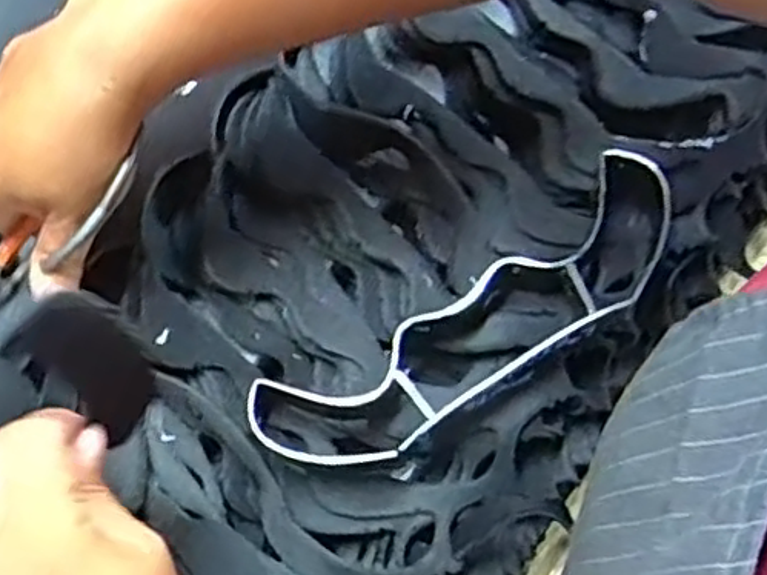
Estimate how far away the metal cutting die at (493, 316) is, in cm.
45.2
